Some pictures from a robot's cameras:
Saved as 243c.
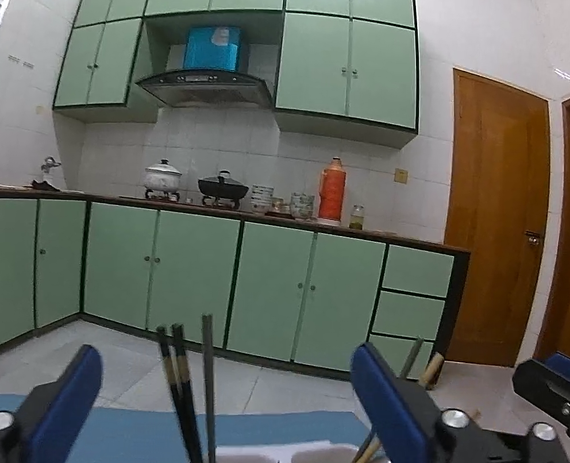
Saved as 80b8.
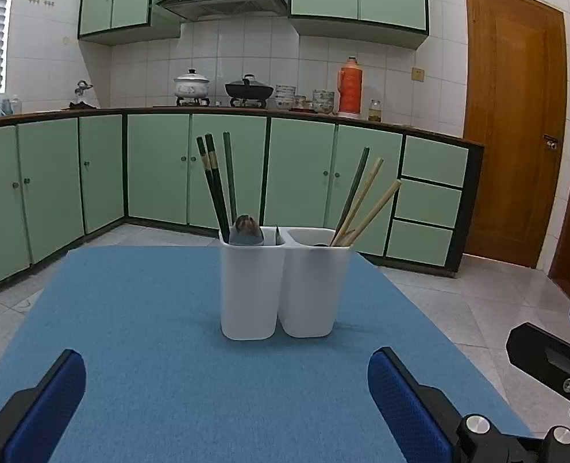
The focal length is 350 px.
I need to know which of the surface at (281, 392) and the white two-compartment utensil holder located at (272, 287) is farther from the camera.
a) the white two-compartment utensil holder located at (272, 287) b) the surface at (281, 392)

a

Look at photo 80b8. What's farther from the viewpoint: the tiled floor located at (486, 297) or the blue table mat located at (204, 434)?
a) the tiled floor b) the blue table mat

a

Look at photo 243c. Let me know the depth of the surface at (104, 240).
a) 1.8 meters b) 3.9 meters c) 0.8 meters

a

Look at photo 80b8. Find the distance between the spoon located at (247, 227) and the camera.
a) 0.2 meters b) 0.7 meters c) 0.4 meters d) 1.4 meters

c

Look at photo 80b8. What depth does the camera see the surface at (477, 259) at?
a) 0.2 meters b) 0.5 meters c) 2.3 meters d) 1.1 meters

c

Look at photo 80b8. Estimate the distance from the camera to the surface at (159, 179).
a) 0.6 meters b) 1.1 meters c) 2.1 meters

c

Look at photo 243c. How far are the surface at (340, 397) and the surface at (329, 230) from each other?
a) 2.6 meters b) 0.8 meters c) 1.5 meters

b

